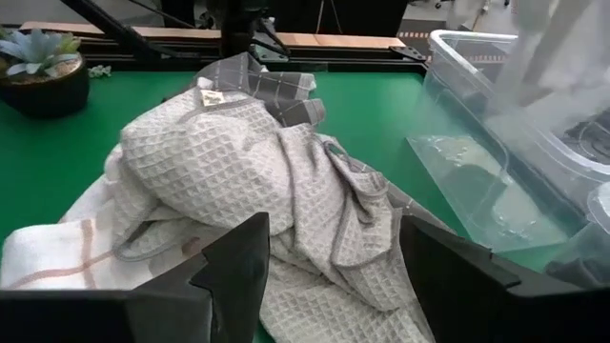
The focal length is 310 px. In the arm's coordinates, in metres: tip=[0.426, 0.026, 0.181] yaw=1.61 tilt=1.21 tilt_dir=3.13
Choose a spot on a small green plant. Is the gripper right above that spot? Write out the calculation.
Small green plant: pixel (39, 50)
Going straight down, the gripper lands: below the image
Offset right in the image ≈ -0.290 m
Offset up in the image ≈ 0.262 m
Image right, in the arm's axes = (cos(yaw), sin(yaw)) = (cos(1.61), sin(1.61)) = (-0.039, 0.999)
Image up, in the arm's axes = (-sin(yaw), cos(yaw)) = (-0.999, -0.039)
Move = offset right × image right + offset up × image up = -0.290 × (-0.039, 0.999) + 0.262 × (-0.999, -0.039) = (-0.250, -0.300) m
Goal = tip + move = (0.426, 0.026) + (-0.250, -0.300) = (0.176, -0.274) m
Length of the move = √((-0.250)² + (-0.300)²) = 0.391 m
Lined up (within 0.02 m)? 0.391 ≥ 0.02, so no
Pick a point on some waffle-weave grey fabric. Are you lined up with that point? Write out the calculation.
Waffle-weave grey fabric: pixel (214, 163)
Going straight down, the gripper lands: below the image
Offset right in the image ≈ -0.067 m
Offset up in the image ≈ 0.093 m
Image right, in the arm's axes = (cos(yaw), sin(yaw)) = (cos(1.61), sin(1.61)) = (-0.039, 0.999)
Image up, in the arm's axes = (-sin(yaw), cos(yaw)) = (-0.999, -0.039)
Move = offset right × image right + offset up × image up = -0.067 × (-0.039, 0.999) + 0.093 × (-0.999, -0.039) = (-0.090, -0.071) m
Goal = tip + move = (0.426, 0.026) + (-0.090, -0.071) = (0.336, -0.045) m
Length of the move = √((-0.090)² + (-0.071)²) = 0.115 m
Lined up (within 0.02 m)? 0.115 ≥ 0.02, so no
